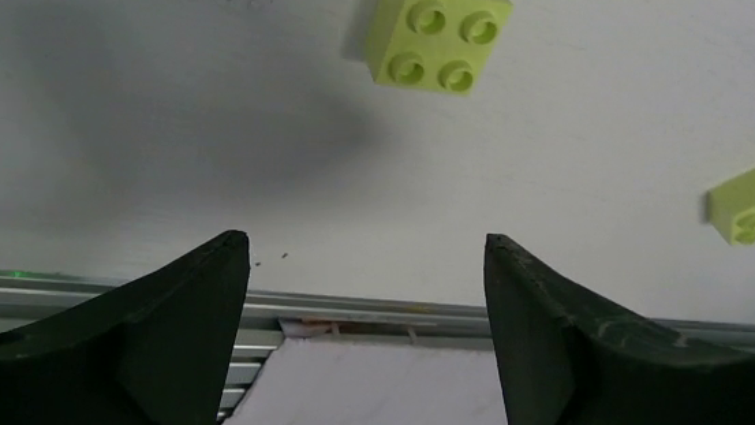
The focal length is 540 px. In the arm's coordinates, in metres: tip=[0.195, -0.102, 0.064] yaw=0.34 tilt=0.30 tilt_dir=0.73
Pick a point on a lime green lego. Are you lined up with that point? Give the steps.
Lime green lego: pixel (443, 14)
Where the gripper would land: (326, 130)
Gap right in the image ≈ 0.031 m
Gap up in the image ≈ 0.049 m
Image right, in the arm's axes = (cos(yaw), sin(yaw)) = (cos(0.34), sin(0.34)) = (0.943, 0.333)
Image up, in the arm's axes = (-sin(yaw), cos(yaw)) = (-0.333, 0.943)
Move = gap right × image right + gap up × image up = 0.031 × (0.943, 0.333) + 0.049 × (-0.333, 0.943) = (0.013, 0.057) m
Target = tip + move = (0.195, -0.102) + (0.013, 0.057) = (0.208, -0.045) m
Distance to move = √(0.013² + 0.057²) = 0.058 m
Lined up (within 0.02 m)? 0.058 ≥ 0.02, so no
